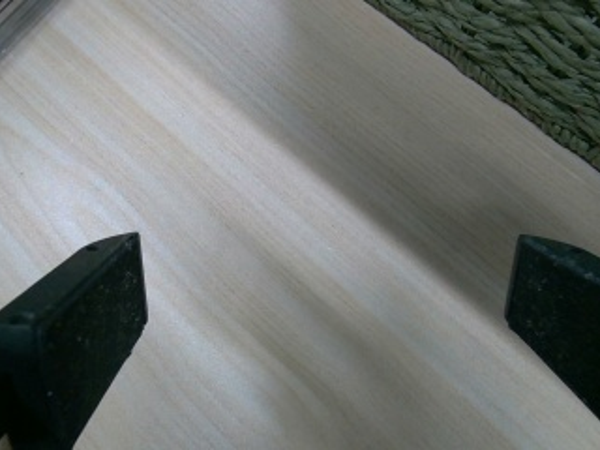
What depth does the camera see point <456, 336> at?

about 13.0 centimeters

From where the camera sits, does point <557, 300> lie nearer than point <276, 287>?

yep

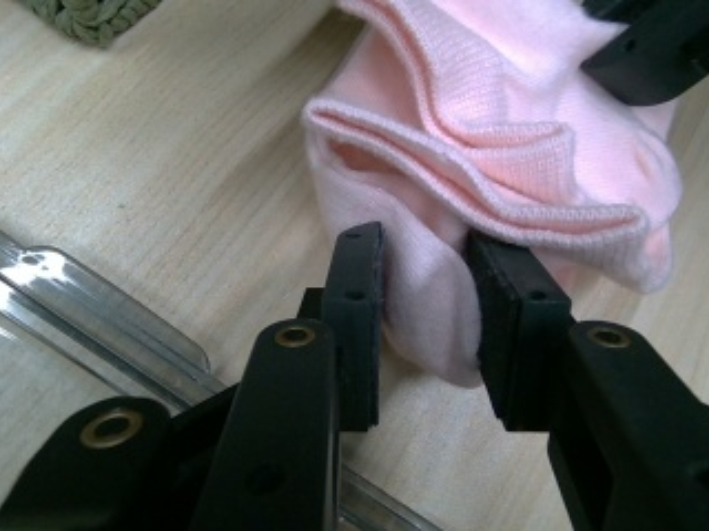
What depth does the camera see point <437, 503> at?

about 11.0 centimeters

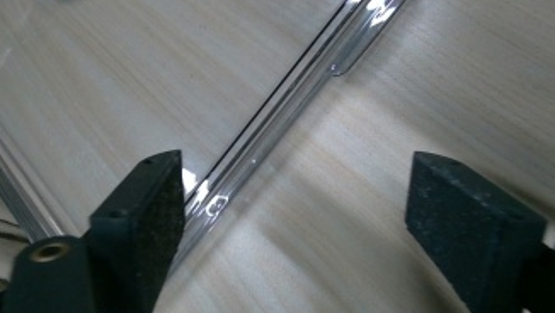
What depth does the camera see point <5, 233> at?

about 20.7 centimeters

